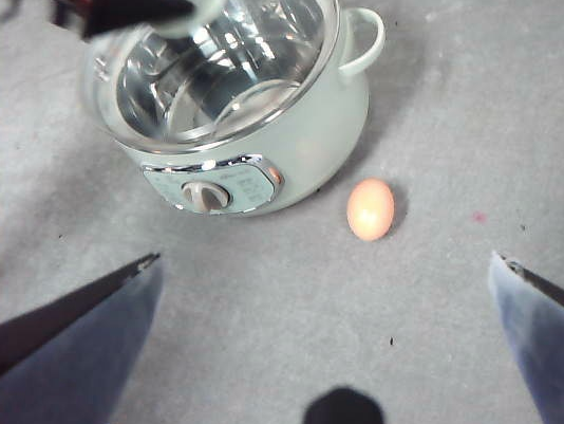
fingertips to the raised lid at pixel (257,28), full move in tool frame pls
Left: 0.083m, up: 0.034m, forward: 0.404m.
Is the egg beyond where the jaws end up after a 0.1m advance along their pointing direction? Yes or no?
Yes.
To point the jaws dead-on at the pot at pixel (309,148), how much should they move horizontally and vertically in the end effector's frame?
Left: 0.024m, down: 0.056m.
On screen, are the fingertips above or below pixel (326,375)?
Above.
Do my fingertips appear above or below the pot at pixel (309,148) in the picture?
Below.
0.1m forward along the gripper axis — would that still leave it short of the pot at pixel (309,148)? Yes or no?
Yes.
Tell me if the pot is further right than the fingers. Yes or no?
No.
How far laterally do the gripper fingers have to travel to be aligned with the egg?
Right: 0.030m.
